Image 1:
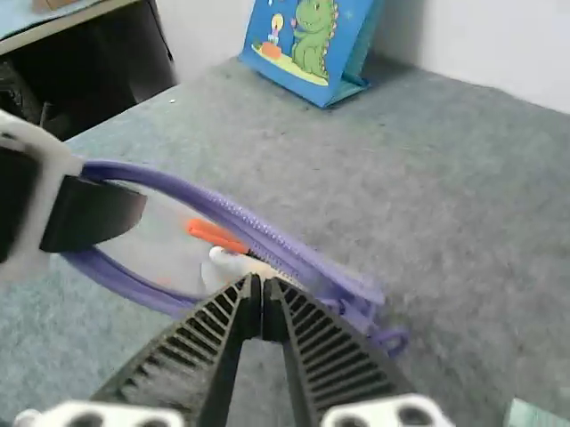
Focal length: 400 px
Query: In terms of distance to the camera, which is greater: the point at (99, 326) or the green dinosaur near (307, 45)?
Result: I think the green dinosaur near (307, 45).
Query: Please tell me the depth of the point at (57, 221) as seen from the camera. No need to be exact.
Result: Estimated at 5 in.
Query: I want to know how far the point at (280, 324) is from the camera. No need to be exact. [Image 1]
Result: The camera is 5 in from the point at (280, 324).
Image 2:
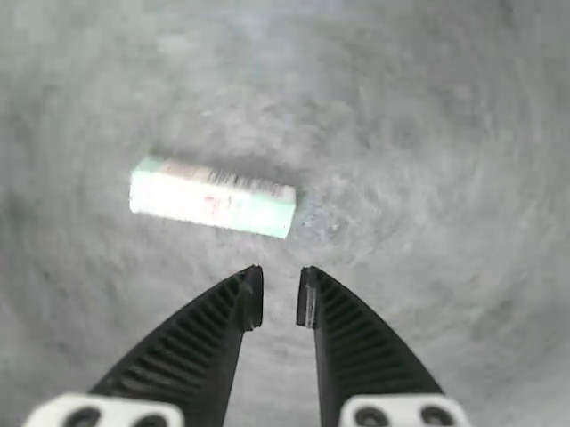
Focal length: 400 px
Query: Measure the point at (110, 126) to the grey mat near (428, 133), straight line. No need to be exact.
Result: Roughly 5 in.
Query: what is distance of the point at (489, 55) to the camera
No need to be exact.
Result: It's roughly 5 in from the lens.
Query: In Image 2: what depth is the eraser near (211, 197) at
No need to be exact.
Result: It's about 6 in away.
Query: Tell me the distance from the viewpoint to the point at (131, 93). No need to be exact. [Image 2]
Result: Depth: 5 in.
